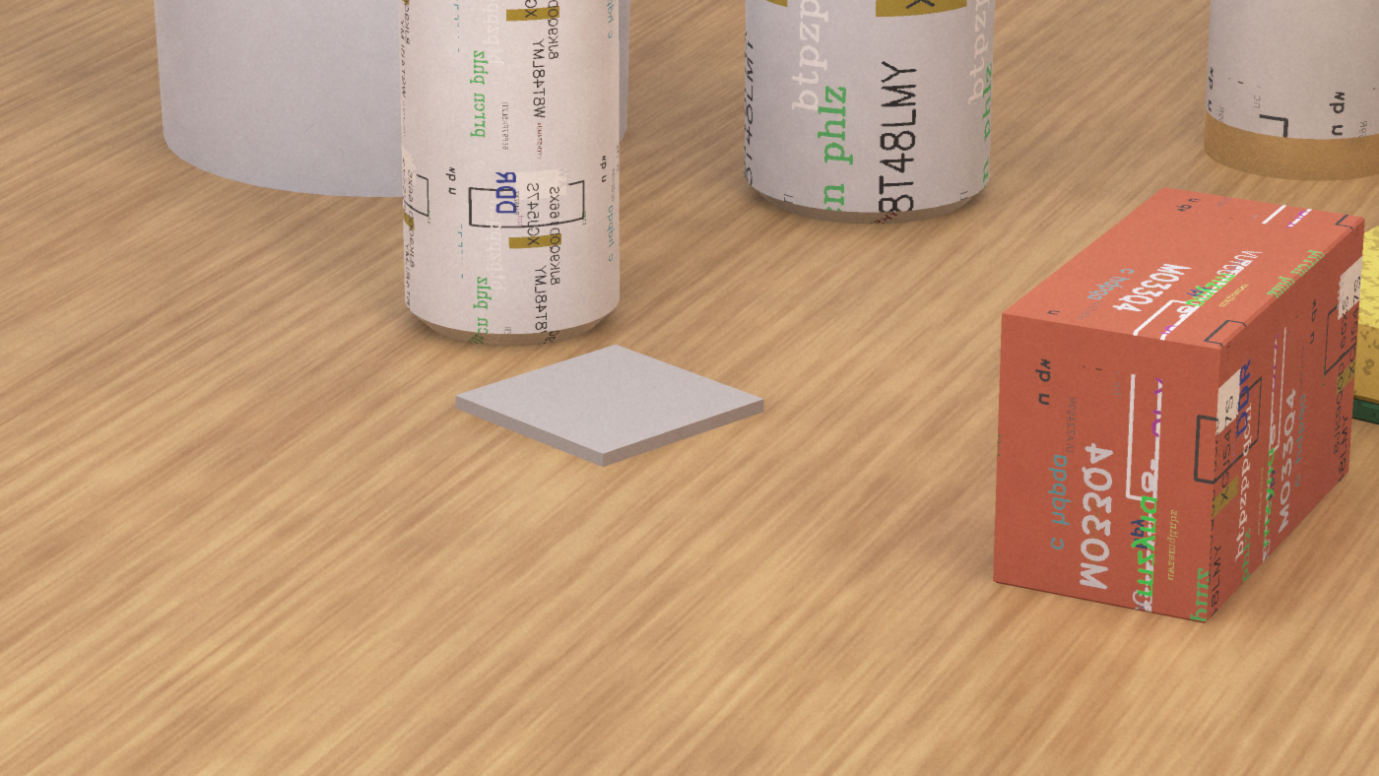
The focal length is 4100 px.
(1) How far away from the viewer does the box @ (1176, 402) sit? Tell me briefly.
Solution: I'd say 104.0 cm.
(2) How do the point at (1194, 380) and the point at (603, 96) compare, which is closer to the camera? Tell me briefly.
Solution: the point at (1194, 380)
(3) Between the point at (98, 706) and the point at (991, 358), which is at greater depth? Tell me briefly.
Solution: I'd go with the point at (991, 358).
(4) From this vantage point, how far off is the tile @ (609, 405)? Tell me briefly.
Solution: Looks like 119.2 cm.
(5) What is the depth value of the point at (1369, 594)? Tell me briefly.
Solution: Close to 107.5 cm.
